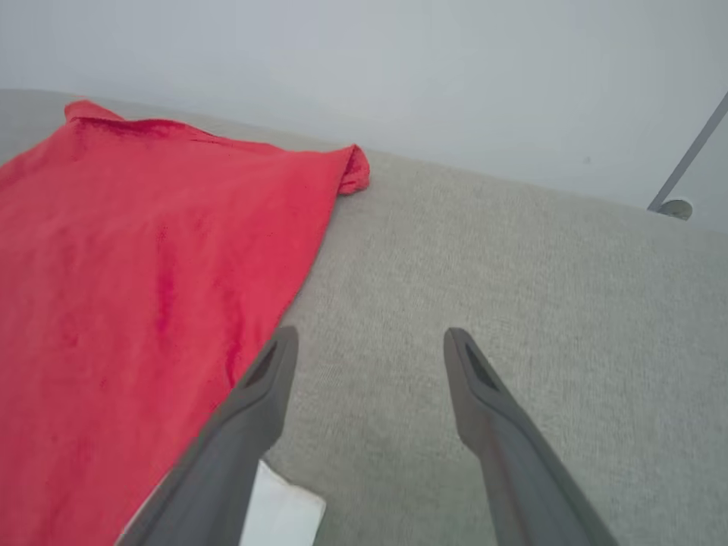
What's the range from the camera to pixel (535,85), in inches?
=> Roughly 16.5 inches
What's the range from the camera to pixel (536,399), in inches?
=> Roughly 8.1 inches
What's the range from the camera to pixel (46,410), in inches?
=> Roughly 7.4 inches
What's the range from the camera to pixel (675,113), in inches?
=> Roughly 15.6 inches
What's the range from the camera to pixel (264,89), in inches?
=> Roughly 20.2 inches
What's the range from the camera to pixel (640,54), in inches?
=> Roughly 14.4 inches
